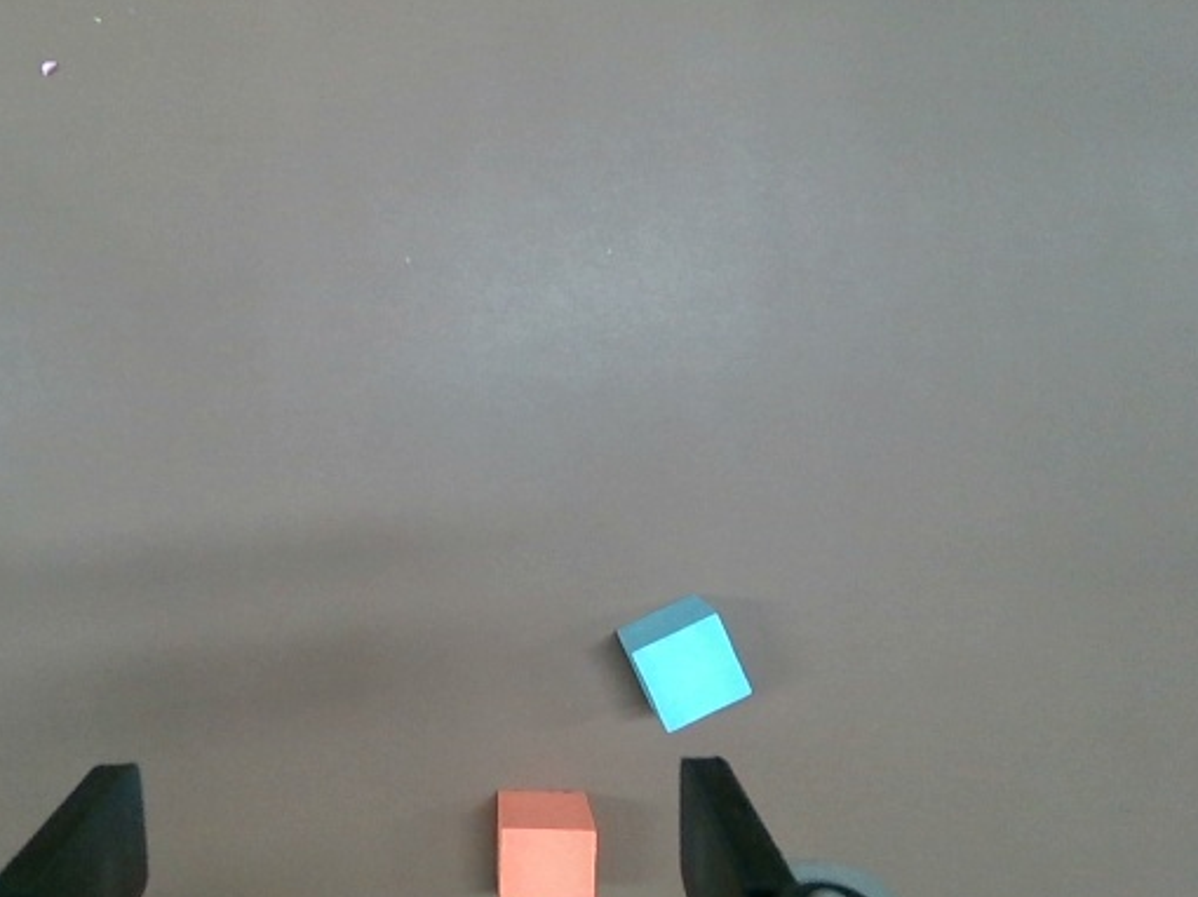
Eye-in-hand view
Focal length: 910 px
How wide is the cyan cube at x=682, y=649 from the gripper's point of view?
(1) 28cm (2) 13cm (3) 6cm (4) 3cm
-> (3)
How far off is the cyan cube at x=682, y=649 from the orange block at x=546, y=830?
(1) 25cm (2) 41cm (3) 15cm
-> (3)
